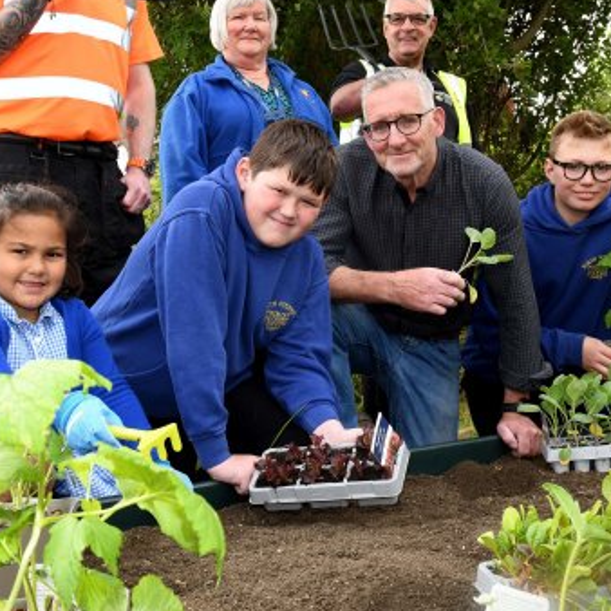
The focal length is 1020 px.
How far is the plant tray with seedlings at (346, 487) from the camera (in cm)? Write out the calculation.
Edges: (249, 502), (410, 450)
Real size ~ 38.8 cm
Size in pixels = sqrt((410 - 249)**2 + (502 - 450)**2) = 169 px
Distance = focal length * real size / size in pixels = 1020 * 38.8 / 169 = 234.2 cm
